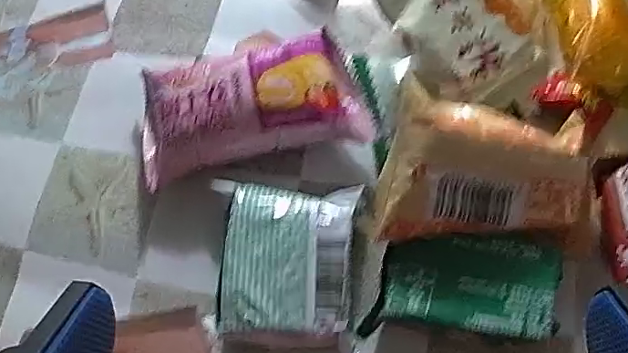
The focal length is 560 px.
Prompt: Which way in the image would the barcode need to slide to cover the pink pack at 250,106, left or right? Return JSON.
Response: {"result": "left"}

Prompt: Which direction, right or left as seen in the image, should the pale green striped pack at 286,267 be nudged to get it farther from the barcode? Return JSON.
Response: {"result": "left"}

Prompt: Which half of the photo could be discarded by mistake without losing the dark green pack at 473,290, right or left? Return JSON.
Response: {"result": "left"}

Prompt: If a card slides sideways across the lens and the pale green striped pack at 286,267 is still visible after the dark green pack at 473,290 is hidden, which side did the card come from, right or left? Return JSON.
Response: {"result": "right"}

